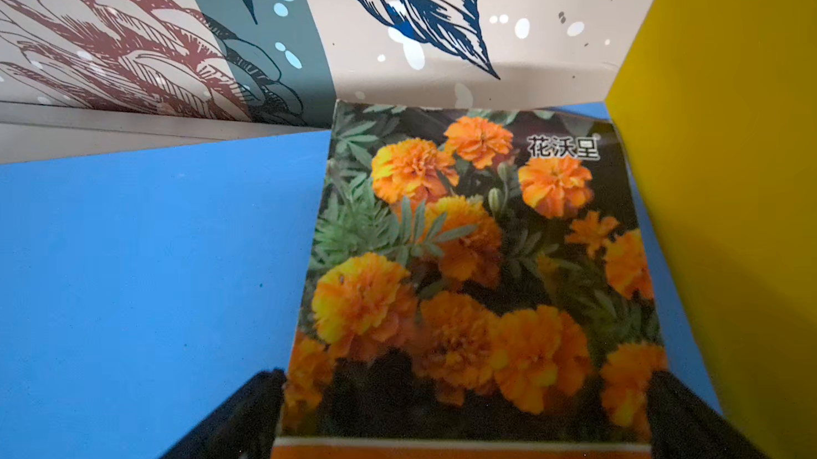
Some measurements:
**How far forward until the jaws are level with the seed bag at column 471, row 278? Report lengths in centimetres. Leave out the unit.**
3.2

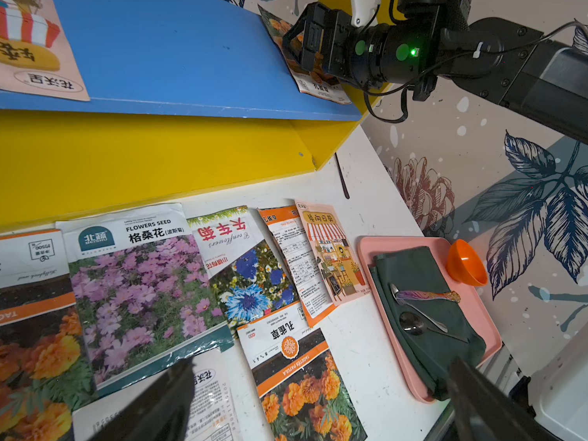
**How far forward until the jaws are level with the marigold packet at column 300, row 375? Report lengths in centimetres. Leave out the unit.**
13.9

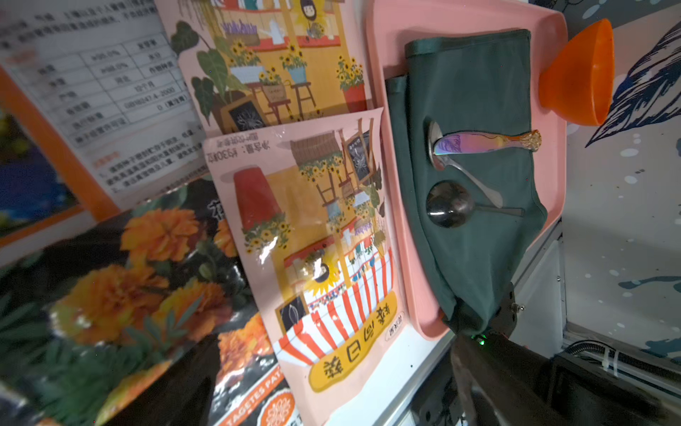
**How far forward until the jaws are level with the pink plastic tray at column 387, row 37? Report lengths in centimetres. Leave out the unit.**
13.6

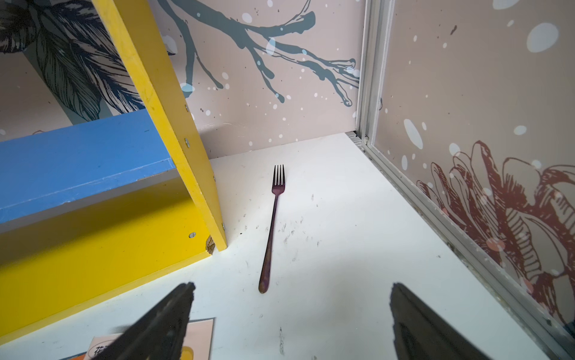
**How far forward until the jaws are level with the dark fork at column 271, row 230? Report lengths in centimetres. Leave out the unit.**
16.9

